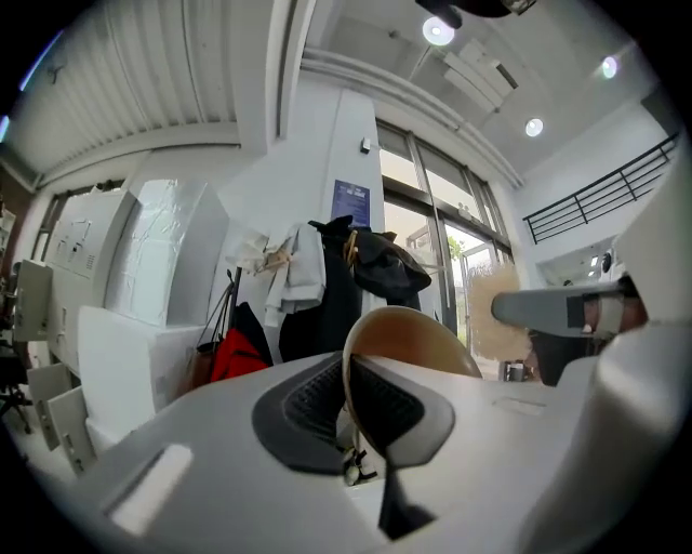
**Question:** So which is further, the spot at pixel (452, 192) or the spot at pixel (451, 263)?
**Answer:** spot at pixel (452, 192)

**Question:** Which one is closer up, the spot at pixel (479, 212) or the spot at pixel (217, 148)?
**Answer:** spot at pixel (217, 148)

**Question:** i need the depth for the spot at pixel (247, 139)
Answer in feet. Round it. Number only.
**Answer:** 3

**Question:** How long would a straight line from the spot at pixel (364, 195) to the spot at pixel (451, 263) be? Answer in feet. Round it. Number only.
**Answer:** 5

